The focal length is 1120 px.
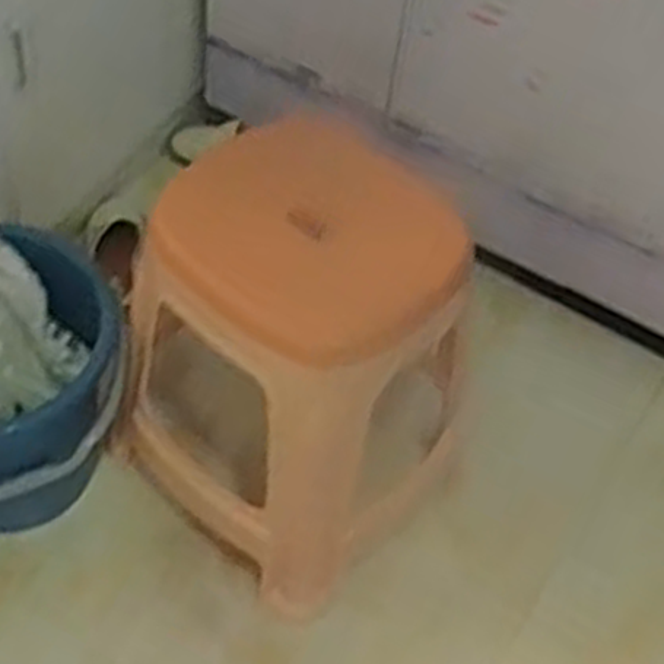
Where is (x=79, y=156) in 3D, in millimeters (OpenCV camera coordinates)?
(-395, -274, 1729)

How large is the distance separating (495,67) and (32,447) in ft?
2.684

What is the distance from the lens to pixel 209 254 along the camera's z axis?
1.294m

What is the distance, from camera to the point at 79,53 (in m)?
1.580

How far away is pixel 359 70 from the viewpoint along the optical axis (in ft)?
5.767

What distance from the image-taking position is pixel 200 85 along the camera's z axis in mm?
1960

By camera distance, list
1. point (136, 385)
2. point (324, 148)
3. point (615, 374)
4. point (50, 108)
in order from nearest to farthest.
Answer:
point (324, 148)
point (136, 385)
point (50, 108)
point (615, 374)

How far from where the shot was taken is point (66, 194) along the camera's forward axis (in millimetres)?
1757

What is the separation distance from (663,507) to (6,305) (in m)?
0.995

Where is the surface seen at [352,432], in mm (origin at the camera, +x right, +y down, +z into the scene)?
(23, 115, 1298)

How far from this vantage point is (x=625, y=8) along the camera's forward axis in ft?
4.756

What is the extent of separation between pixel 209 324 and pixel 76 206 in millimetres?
626

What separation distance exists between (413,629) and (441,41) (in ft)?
2.663

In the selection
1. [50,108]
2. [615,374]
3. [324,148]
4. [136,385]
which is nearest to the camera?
[324,148]

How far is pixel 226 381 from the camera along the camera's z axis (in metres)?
1.817

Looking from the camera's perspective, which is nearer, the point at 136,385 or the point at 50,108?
the point at 136,385

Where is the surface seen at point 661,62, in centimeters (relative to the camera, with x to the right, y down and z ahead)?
(42.5, -34.9, 147.6)

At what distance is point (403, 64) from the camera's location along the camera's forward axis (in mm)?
1671

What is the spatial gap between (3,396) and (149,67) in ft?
2.038

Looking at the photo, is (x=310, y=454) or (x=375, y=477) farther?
(x=375, y=477)

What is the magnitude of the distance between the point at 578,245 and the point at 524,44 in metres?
0.325

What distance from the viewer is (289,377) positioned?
130.2cm
